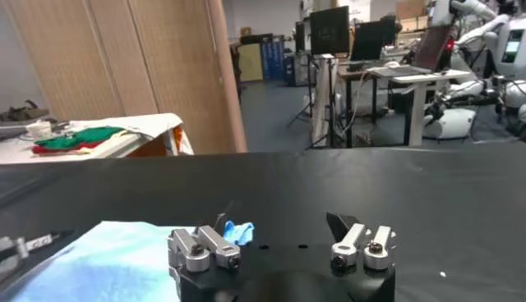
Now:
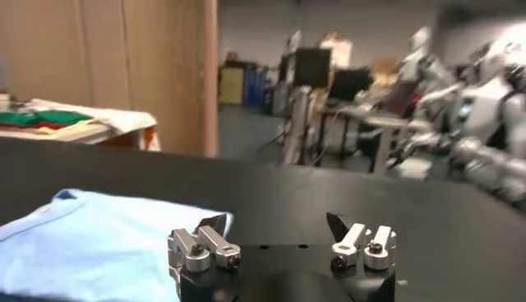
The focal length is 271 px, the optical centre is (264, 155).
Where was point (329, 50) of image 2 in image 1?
[346, 7]
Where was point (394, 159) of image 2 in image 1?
[432, 116]
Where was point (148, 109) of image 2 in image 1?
[173, 108]
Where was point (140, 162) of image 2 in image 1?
[168, 170]
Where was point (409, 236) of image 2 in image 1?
[450, 217]
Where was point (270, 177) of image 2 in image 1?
[297, 167]
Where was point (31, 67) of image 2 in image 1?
[63, 87]
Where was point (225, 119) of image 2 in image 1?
[250, 99]
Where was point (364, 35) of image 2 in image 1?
out of view
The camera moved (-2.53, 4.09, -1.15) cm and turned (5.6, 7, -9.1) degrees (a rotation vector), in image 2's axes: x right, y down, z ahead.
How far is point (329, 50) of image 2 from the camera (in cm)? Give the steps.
In image 1: (346, 7)
Lens distortion: small
Without the rotation = (346, 7) rotated by (-5.6, -7, 9.1) degrees = (327, 55)
Parallax in y = 55 - 50 = 5 px, too small to triangulate
Estimated depth ≈ 210.0 cm
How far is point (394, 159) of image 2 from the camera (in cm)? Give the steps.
In image 1: (432, 116)
Lens distortion: small
Without the rotation = (432, 116) rotated by (-5.6, -7, 9.1) degrees = (390, 167)
Parallax in y = 167 - 159 = 8 px, too small to triangulate
Estimated depth ≈ 192.4 cm
